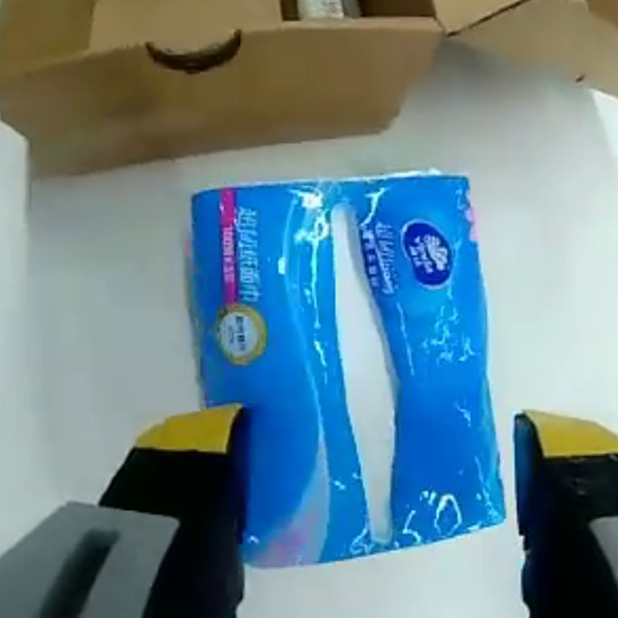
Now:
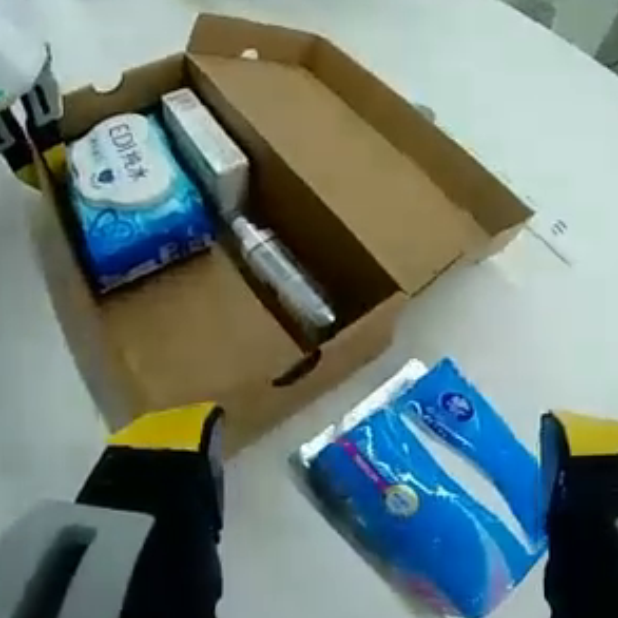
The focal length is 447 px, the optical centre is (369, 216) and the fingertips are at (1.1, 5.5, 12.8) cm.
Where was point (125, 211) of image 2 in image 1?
out of view
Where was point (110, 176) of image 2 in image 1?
out of view
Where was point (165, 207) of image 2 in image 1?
out of view
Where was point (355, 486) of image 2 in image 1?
[207, 268]
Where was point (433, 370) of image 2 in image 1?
[429, 180]
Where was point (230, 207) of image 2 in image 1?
out of view
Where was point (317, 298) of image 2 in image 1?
[340, 14]
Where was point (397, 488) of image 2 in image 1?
[246, 311]
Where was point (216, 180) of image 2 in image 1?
out of view
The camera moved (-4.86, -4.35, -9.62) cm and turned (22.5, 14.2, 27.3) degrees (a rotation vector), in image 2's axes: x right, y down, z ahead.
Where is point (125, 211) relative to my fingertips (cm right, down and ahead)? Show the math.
Match in image 1: out of view, so can't triangulate
Estimated depth ≈ 27.1 cm
Right of the camera ≈ -16.6 cm
Down from the camera ≈ -0.3 cm
Offset = (right, down, depth) - fingertips = (-16.6, -0.3, 27.1) - (1.1, 5.5, 12.8) = (-17.7, -5.8, 14.3) cm
Between the fingers? no
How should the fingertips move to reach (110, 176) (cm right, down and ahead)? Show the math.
Match in image 1: out of view, so can't triangulate
Estimated depth ≈ 27.9 cm
Right of the camera ≈ -18.5 cm
Down from the camera ≈ -2.9 cm
Offset = (right, down, depth) - fingertips = (-18.5, -2.9, 27.9) - (1.1, 5.5, 12.8) = (-19.6, -8.4, 15.1) cm
Between the fingers? no
